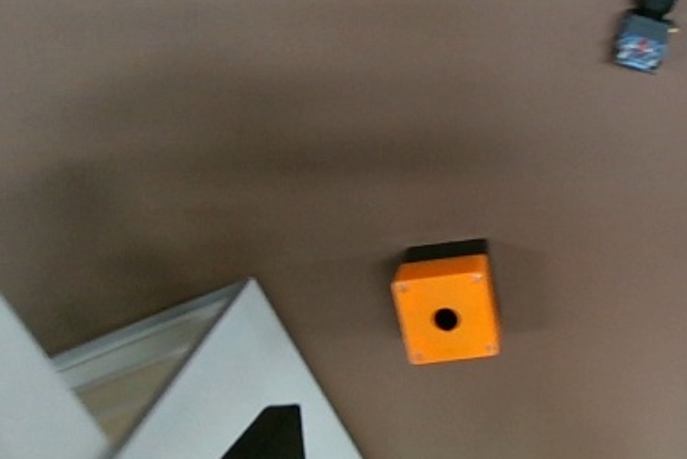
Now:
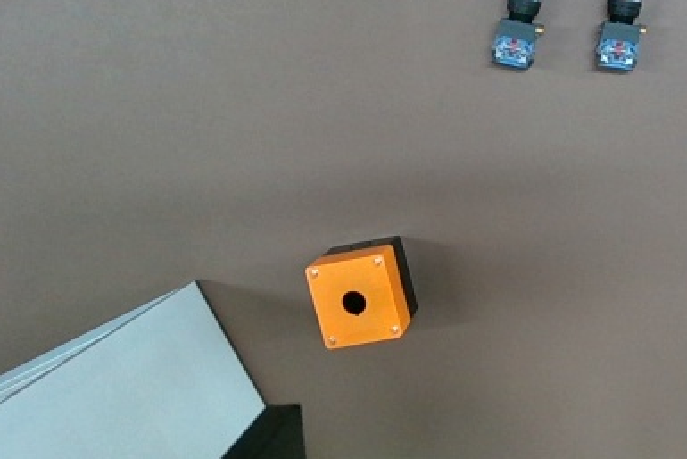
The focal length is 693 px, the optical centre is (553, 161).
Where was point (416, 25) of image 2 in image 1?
[527, 11]
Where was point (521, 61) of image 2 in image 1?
[650, 64]
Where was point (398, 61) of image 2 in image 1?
[503, 50]
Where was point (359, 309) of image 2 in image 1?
[451, 326]
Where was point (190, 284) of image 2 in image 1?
[250, 283]
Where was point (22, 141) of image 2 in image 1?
[50, 111]
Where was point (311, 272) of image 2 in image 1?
[399, 285]
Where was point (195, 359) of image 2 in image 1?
[266, 368]
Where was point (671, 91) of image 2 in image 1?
out of view
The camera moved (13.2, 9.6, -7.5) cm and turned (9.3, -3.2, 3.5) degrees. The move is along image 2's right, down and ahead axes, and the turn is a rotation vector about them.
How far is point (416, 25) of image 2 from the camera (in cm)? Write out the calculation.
Same point in image 1: (527, 11)
Lens distortion: small
Corrected for the turn = (527, 11) rotated by (-9.3, 3.2, -3.5) degrees = (560, 126)
Parallax in x = 560 − 416 = 144 px
Pixels from centre = 560 − 553 = 7 px
Depth = (focal length × move right − pixels from centre × move ahead) / parallax = (693 × 13.2 − 7 × (-7.5)) / 144 = (9147.6 − (-52.5)) / 144 = 9200.1 / 144 = 63.9 cm
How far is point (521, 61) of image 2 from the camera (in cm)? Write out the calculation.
Same point in image 1: (650, 64)
Lens distortion: small
Corrected for the turn = (650, 64) rotated by (-9.3, 3.2, -3.5) degrees = (686, 170)
Parallax in x = 686 − 521 = 165 px
Pixels from centre = 686 − 553 = 133 px
Depth = (focal length × move right − pixels from centre × move ahead) / parallax = (693 × 13.2 − 133 × (-7.5)) / 165 = (9147.6 − (-997.5)) / 165 = 10145.1 / 165 = 61.5 cm
